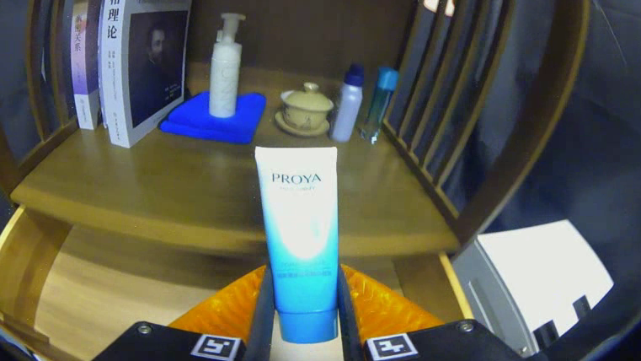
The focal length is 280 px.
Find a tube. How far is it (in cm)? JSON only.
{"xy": [298, 234], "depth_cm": 12.4}
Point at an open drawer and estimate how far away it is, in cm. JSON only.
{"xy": [95, 284], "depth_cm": 22.8}
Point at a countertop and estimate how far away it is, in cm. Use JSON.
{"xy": [162, 193], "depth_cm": 26.0}
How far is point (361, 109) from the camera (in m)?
0.468
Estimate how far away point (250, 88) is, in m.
0.486
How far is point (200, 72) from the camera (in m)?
0.455
